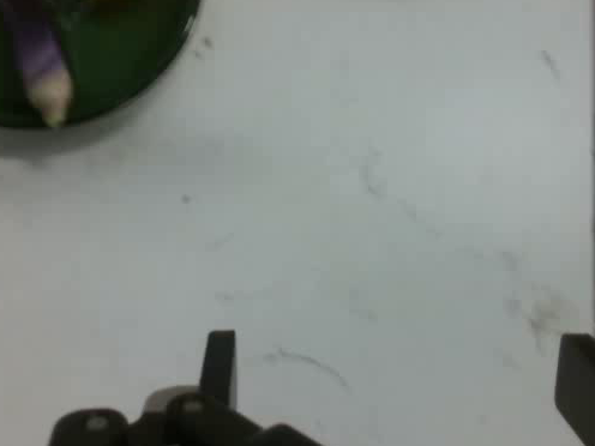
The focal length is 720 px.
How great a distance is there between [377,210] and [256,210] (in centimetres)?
8.2

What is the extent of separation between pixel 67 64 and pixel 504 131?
297 mm

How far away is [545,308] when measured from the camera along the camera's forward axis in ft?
1.60

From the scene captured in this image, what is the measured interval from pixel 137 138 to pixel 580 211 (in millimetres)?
306

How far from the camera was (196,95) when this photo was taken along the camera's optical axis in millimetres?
502

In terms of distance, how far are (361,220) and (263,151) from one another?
3.23 inches

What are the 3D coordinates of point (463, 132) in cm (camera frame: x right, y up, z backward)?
(11.6, 6.3, -51.1)

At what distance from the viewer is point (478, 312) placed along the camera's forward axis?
484mm

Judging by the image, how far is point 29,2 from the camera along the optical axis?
0.45 m

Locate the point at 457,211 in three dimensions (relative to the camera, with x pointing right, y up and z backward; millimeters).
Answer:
(109, 8, -498)

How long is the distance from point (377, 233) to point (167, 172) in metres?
0.15

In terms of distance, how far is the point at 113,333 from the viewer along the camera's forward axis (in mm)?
463

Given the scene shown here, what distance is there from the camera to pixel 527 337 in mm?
483

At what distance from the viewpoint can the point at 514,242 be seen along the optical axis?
49.6 cm

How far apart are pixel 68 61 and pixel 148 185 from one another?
94 millimetres

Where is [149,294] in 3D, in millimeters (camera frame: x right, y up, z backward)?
(-97, -47, -470)

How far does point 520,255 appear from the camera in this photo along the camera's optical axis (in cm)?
49.5

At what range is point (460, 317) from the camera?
0.48 meters
